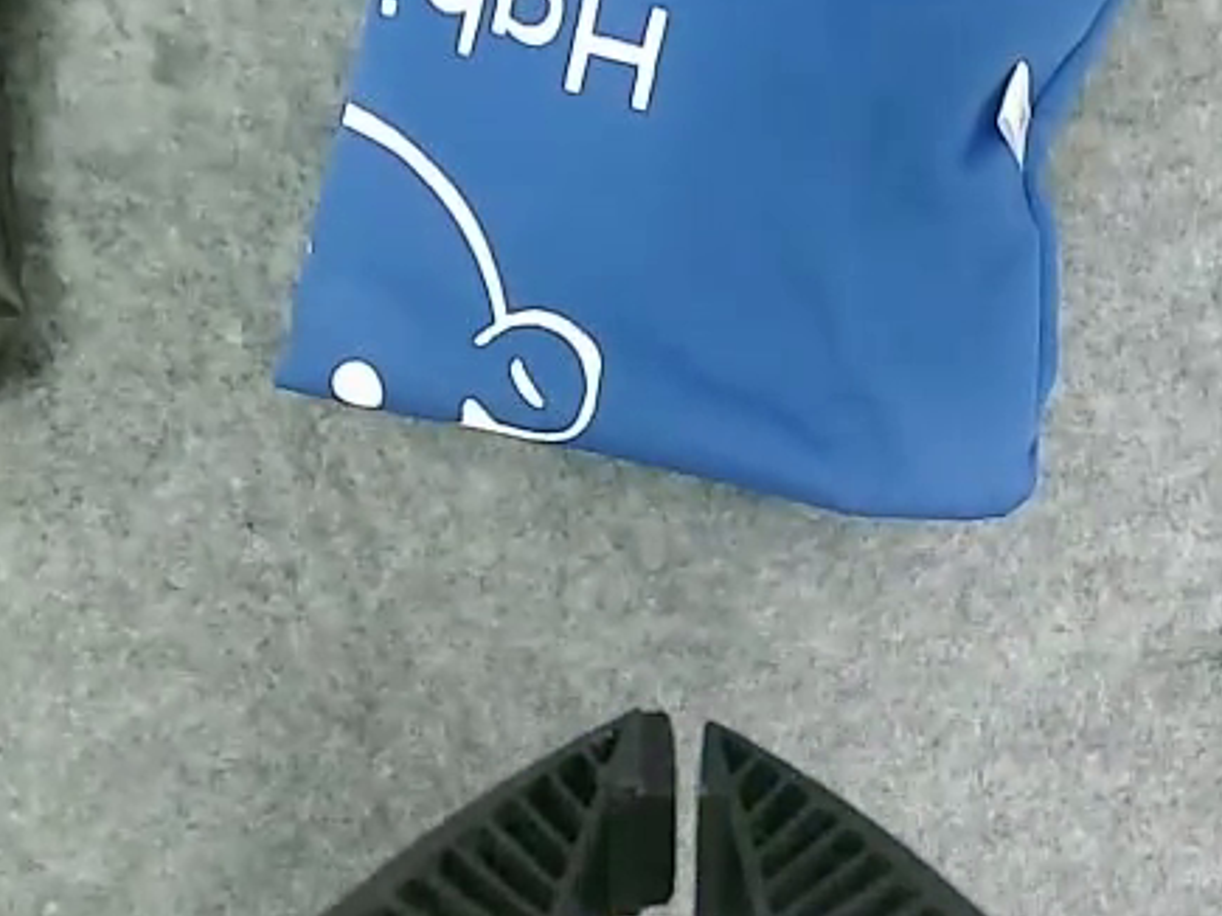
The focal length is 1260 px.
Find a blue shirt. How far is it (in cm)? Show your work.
Location: (737, 184)
Edges: (359, 51), (1048, 201)
Span in the image = √((1048 − 359)² + (201 − 51)²) = 705 px
True span ≈ 13.8 cm
Distance from the camera = focal length × true span / span in the image = 1260 × 13.8 / 705 = 24.7 cm
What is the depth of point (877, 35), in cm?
24.8
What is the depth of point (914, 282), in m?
0.251
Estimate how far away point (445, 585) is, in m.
0.268
